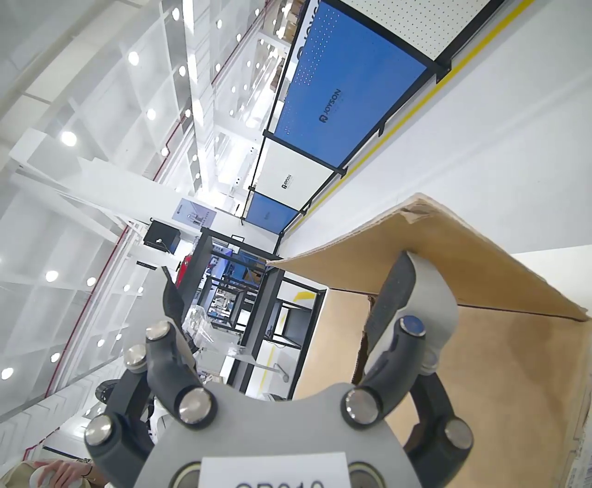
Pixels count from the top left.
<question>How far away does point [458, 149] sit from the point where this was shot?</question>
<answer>Looks like 1244 mm.</answer>
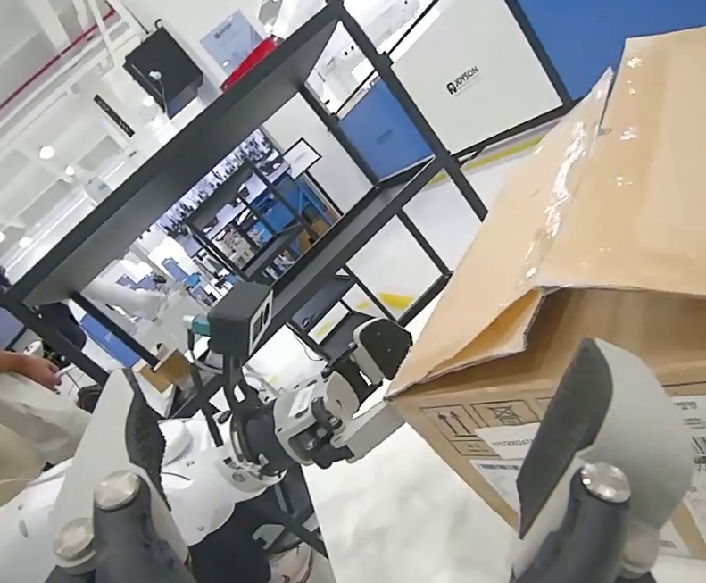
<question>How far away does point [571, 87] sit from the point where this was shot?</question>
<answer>Looks like 2729 mm.</answer>
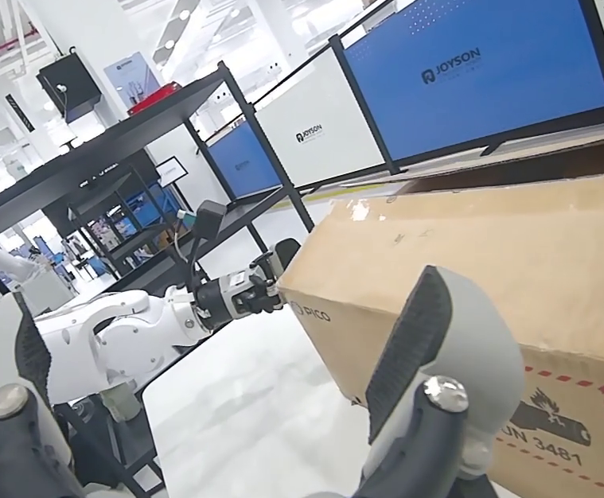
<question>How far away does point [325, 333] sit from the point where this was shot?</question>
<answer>Looks like 385 mm.</answer>
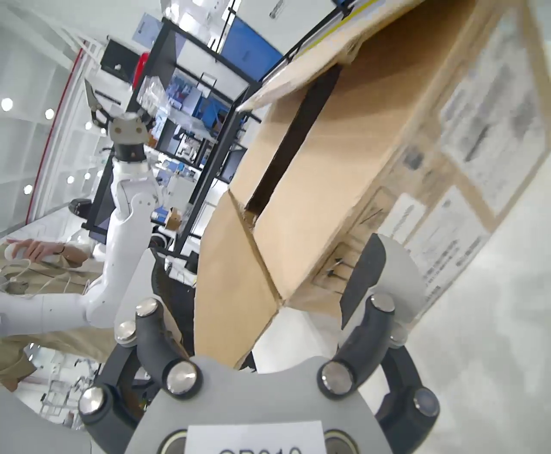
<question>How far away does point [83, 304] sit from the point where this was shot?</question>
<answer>Looks like 520 mm.</answer>
